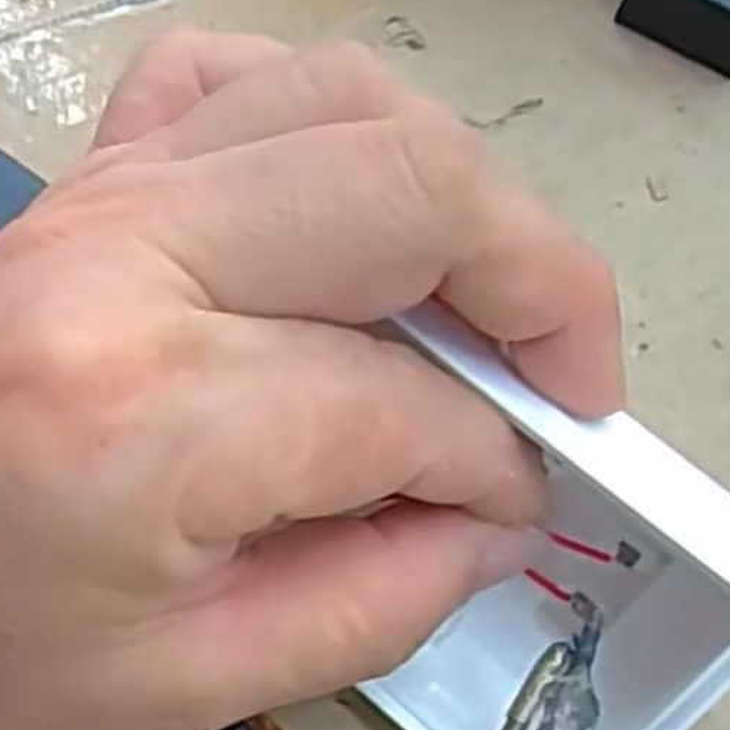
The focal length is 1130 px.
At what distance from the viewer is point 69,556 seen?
11.8 cm

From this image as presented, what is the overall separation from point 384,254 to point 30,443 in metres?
0.045

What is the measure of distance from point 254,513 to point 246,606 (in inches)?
0.93

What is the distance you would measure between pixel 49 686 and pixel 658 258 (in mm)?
146

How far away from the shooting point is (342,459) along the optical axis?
0.412 ft

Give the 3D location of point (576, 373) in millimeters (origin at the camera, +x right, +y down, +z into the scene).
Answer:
(28, 1, 150)

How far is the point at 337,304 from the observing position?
0.131 m

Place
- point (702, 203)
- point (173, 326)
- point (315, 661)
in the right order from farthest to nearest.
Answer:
point (702, 203) > point (315, 661) > point (173, 326)

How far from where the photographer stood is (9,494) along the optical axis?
115mm

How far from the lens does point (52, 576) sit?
119 mm

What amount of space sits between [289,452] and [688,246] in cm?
13.2

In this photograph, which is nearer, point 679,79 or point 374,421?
point 374,421

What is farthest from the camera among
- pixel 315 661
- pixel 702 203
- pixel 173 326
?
pixel 702 203

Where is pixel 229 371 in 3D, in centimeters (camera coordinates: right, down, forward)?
(-1.5, 0.1, 12.2)

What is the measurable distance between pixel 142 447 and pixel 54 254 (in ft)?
0.082

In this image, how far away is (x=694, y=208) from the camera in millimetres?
231

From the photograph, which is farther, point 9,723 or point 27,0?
point 27,0

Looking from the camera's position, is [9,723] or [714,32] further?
[714,32]

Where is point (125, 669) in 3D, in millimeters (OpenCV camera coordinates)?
(-29, 36, 133)

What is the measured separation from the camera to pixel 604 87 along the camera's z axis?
0.242 m

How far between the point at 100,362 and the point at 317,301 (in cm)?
2.8

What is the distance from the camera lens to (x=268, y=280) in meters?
0.127

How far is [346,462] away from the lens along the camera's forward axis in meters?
0.126
